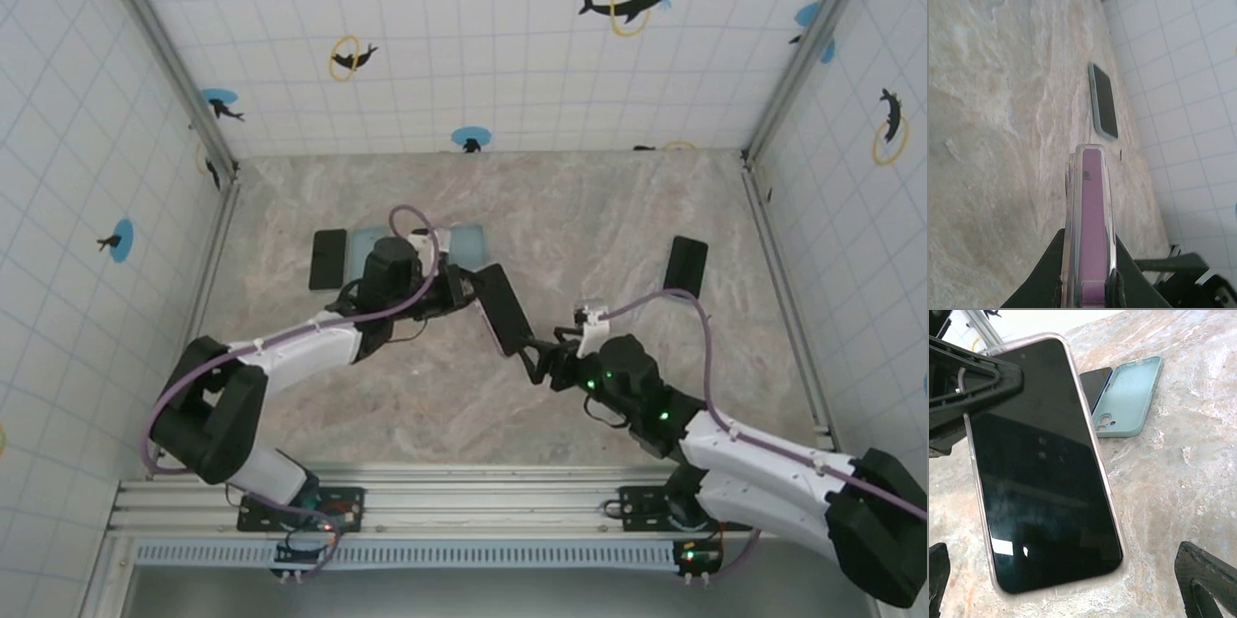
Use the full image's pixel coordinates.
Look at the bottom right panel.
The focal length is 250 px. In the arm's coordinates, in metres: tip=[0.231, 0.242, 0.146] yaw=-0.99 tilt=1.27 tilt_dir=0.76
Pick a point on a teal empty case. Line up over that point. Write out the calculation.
Teal empty case: pixel (1130, 396)
Spot straight below the gripper: (1109, 588)
Error right in the picture: about 0.035 m
Error up in the picture: about 0.272 m
Picture right, in the arm's axes = (cos(yaw), sin(yaw)) = (cos(-0.99), sin(-0.99)) = (0.549, -0.836)
Picture up, in the arm's axes = (-sin(yaw), cos(yaw)) = (0.836, 0.549)
Move = error right * picture right + error up * picture up = 0.035 * (0.549, -0.836) + 0.272 * (0.836, 0.549) = (0.247, 0.120) m
New position = tip + move = (0.231, 0.242) + (0.247, 0.120) = (0.478, 0.362) m
Length of the move = sqrt(0.247^2 + 0.120^2) = 0.275 m
Lined up already (within 0.02 m)? 0.275 >= 0.02, so no
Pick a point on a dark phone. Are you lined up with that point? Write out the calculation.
Dark phone: pixel (1097, 384)
Spot straight below the gripper: (1109, 588)
Error right in the picture: about -0.005 m
Error up in the picture: about 0.330 m
Picture right, in the arm's axes = (cos(yaw), sin(yaw)) = (cos(-0.99), sin(-0.99)) = (0.549, -0.836)
Picture up, in the arm's axes = (-sin(yaw), cos(yaw)) = (0.836, 0.549)
Move = error right * picture right + error up * picture up = -0.005 * (0.549, -0.836) + 0.330 * (0.836, 0.549) = (0.273, 0.185) m
New position = tip + move = (0.231, 0.242) + (0.273, 0.185) = (0.504, 0.427) m
Length of the move = sqrt(0.273^2 + 0.185^2) = 0.330 m
Lined up (within 0.02 m)? 0.330 >= 0.02, so no
